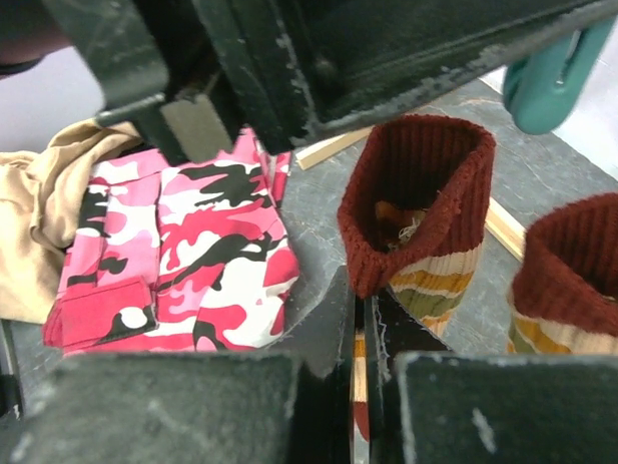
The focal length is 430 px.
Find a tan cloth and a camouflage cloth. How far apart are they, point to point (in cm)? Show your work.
Tan cloth: pixel (10, 208), depth ≈ 51.1 cm
Camouflage cloth: pixel (181, 269), depth ≈ 48.6 cm
Gap in the image plane ≈ 22.7 cm
Depth gap = 51.1 − 48.6 = 2.5 cm
Total distance = √(gap in the image plane² + depth gap²) = √(22.7² + 2.5²) = 22.8 cm
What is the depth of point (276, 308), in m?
0.439
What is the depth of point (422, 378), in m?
0.033
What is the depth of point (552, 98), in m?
0.097
